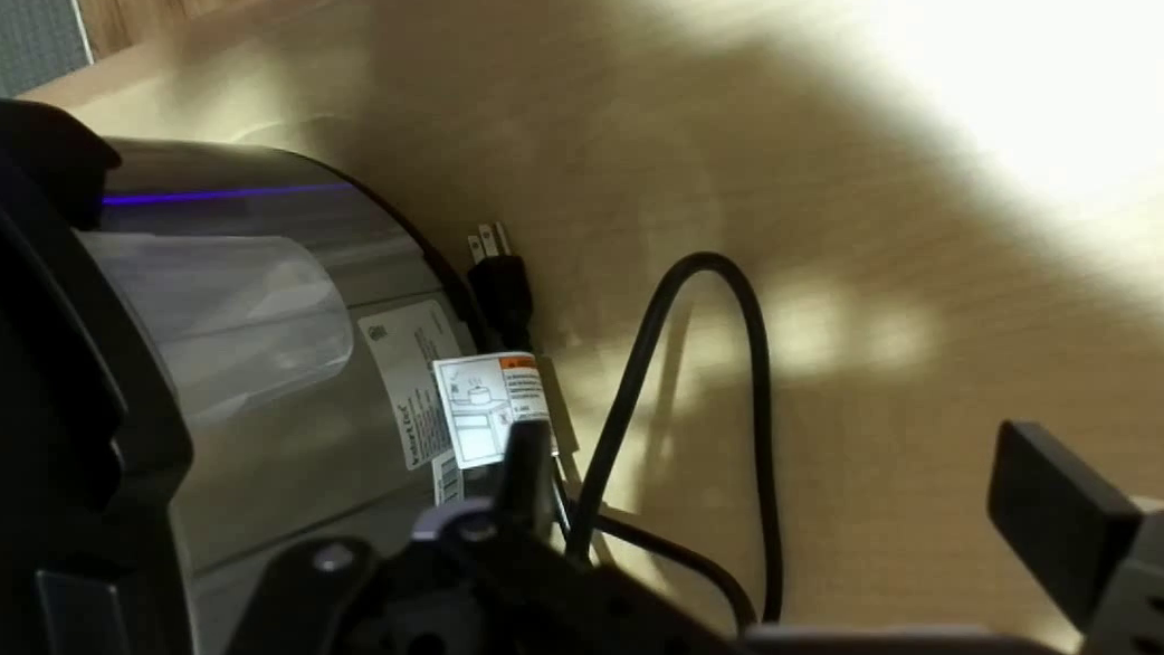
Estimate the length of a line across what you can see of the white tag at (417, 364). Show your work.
Real size: about 5.8 cm
Opposite edges: (399, 308), (446, 448)
Size in pixels = sqrt((446 - 399)^2 + (448 - 308)^2) = 148 px
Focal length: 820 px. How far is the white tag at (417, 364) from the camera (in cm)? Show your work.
Distance = focal length * real size / size in pixels = 820 * 5.8 / 148 = 32.1 cm
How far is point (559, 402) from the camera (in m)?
0.403
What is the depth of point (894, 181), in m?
0.328
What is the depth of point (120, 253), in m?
0.216
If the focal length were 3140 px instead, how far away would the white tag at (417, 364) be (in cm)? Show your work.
Distance = focal length * real size / size in pixels = 3140 * 5.8 / 148 = 123.1 cm
